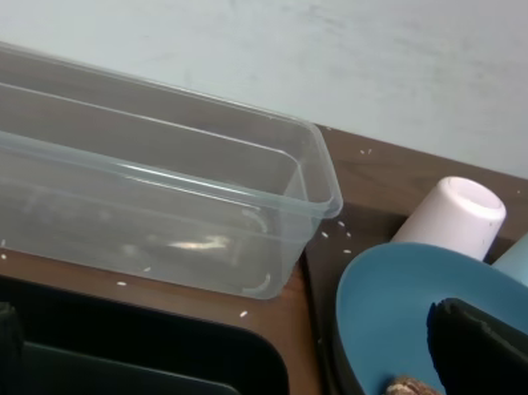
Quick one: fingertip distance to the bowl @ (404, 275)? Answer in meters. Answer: About 0.289 m from the bowl @ (404, 275).
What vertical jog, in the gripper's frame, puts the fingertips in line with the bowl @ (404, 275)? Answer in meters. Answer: Go 0.153 m down.
